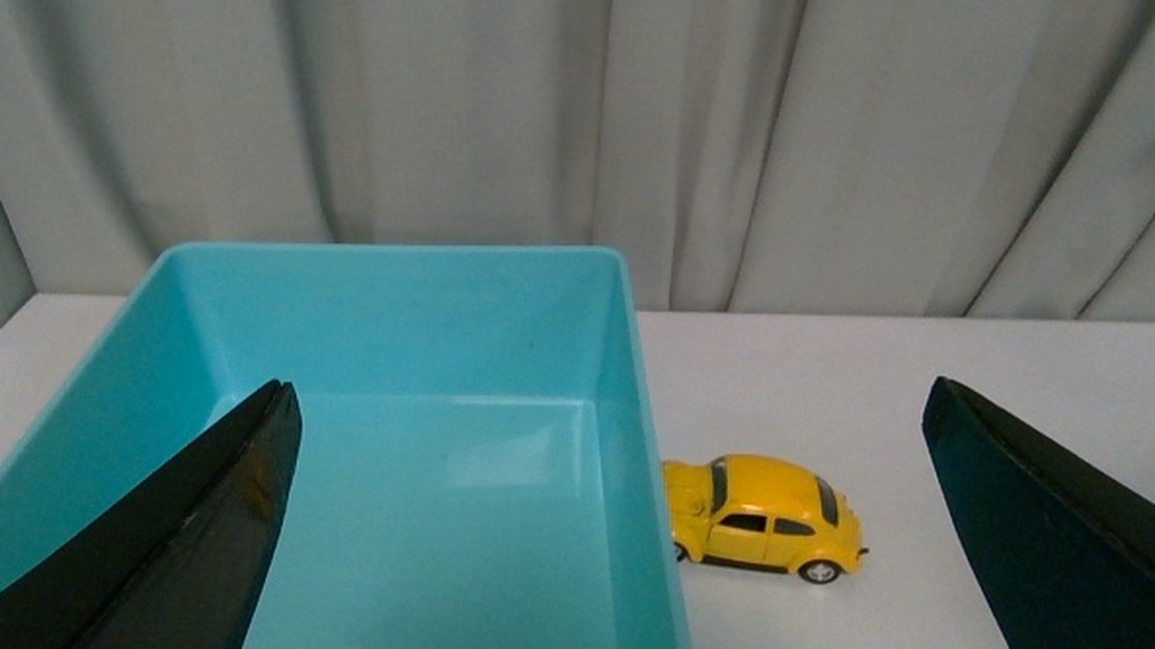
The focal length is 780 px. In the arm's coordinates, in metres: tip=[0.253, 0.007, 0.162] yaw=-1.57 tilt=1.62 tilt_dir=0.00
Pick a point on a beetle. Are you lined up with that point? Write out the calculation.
Beetle: at (765, 519)
Where the gripper would land if lowered vertically: below the picture
Gap right in the picture: about 0.101 m
Gap up in the picture: about 0.164 m
Picture right, in the arm's axes = (cos(yaw), sin(yaw)) = (cos(-1.57), sin(-1.57)) = (0.001, -1.000)
Picture up, in the arm's axes = (-sin(yaw), cos(yaw)) = (1.000, 0.001)
Move = gap right * picture right + gap up * picture up = 0.101 * (0.001, -1.000) + 0.164 * (1.000, 0.001) = (0.164, -0.101) m
Goal = tip + move = (0.253, 0.007) + (0.164, -0.101) = (0.417, -0.094) m
Length of the move = sqrt(0.164^2 + (-0.101)^2) = 0.193 m
Lined up (within 0.02 m)? 0.193 >= 0.02, so no
